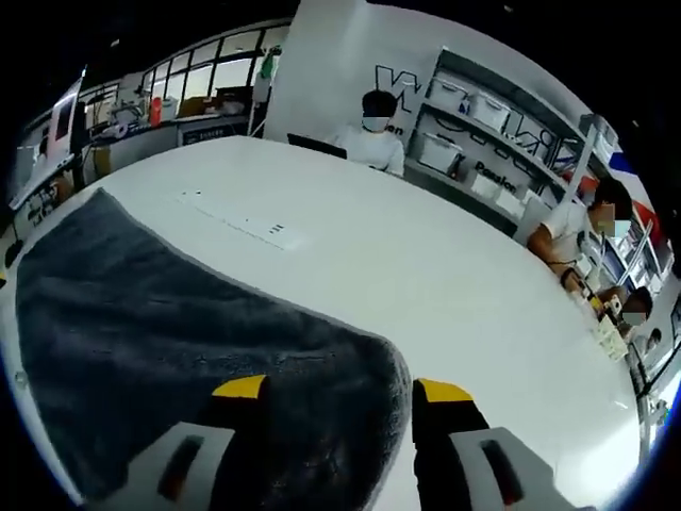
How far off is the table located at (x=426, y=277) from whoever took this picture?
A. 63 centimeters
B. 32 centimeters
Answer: B.
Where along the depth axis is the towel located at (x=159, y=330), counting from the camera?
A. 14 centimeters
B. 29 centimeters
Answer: A.
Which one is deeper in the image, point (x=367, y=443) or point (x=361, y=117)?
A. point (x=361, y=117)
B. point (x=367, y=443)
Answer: A.
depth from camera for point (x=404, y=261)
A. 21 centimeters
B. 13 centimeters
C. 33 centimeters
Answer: C.
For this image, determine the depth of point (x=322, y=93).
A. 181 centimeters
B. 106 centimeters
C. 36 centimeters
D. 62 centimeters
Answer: A.
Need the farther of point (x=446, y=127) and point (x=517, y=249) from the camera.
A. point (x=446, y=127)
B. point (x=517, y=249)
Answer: A.
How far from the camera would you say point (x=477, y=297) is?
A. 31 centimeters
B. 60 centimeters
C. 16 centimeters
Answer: A.
